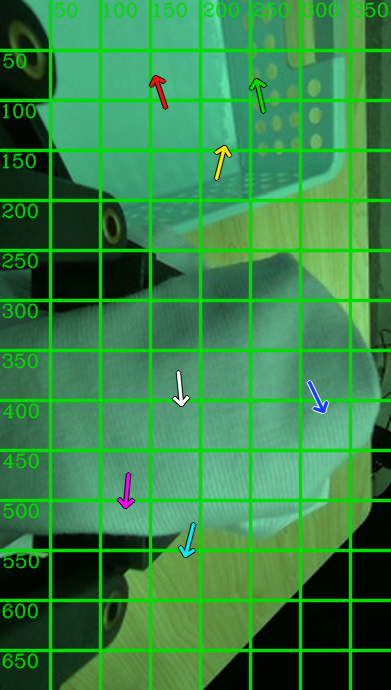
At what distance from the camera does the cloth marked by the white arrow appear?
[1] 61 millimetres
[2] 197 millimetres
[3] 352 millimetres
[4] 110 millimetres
1

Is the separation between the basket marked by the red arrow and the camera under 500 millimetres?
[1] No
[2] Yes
2

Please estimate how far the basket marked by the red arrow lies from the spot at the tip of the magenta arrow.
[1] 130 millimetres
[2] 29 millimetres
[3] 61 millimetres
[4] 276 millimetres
4

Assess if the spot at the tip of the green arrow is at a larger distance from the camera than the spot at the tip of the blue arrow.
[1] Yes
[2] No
1

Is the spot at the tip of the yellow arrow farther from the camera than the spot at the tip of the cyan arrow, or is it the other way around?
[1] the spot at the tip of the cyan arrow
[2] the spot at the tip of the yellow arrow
1

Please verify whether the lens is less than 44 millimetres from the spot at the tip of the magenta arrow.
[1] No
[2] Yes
1

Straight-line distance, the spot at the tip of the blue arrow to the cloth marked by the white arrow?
22 millimetres

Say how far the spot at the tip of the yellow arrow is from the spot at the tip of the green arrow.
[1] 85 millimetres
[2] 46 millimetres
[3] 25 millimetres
2

